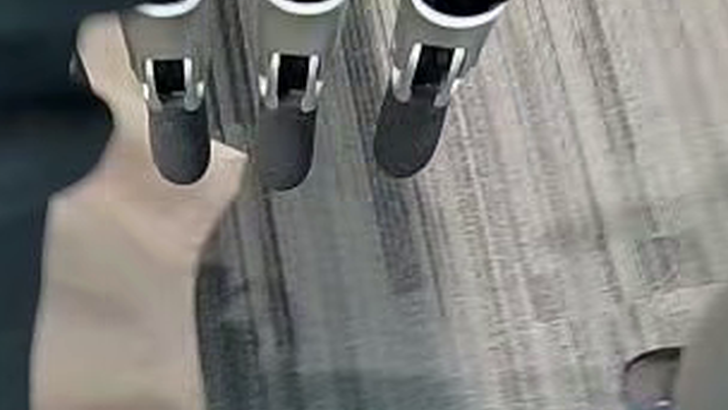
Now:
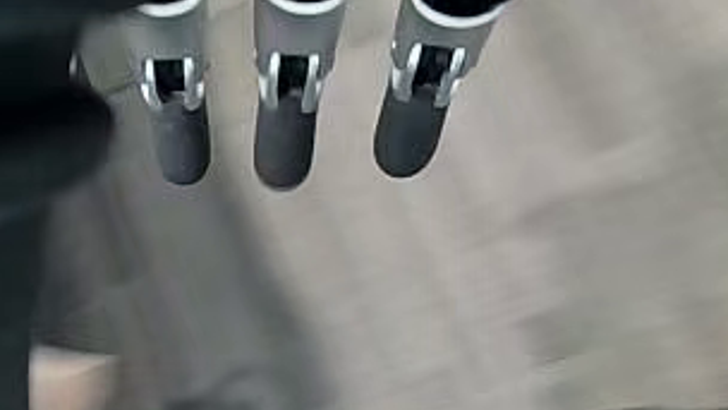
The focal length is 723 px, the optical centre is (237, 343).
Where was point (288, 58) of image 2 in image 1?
on the gripper
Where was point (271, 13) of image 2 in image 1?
on the gripper
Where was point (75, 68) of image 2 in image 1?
on the gripper
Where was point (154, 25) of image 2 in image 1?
on the gripper
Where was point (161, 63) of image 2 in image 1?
on the gripper
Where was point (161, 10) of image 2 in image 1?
on the gripper
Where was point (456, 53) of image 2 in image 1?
on the gripper
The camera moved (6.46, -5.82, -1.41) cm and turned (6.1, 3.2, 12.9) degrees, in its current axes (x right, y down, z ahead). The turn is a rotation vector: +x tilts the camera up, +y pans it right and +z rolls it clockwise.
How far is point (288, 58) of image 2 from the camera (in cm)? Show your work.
In image 1: it moves with the camera, so can't triangulate
Estimated depth ~ 16.0 cm
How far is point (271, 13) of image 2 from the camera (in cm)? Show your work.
In image 1: it moves with the camera, so can't triangulate
Estimated depth ~ 14.9 cm
